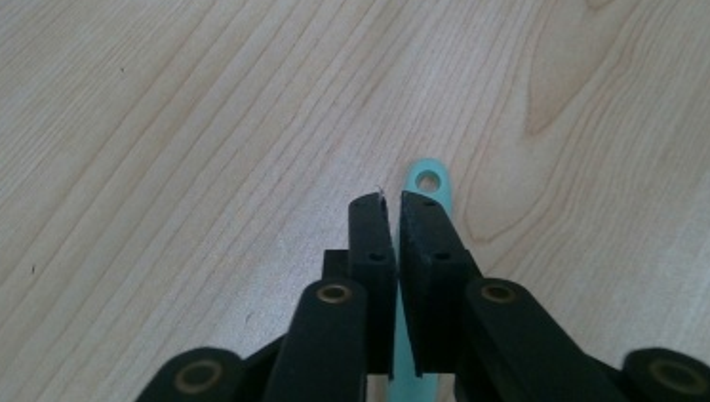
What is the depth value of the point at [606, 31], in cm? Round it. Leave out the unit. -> 15
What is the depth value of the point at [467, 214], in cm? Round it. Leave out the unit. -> 14
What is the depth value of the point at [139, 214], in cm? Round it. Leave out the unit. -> 14
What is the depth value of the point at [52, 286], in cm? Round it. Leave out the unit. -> 14
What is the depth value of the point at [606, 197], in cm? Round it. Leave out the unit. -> 13
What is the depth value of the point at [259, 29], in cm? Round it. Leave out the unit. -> 16
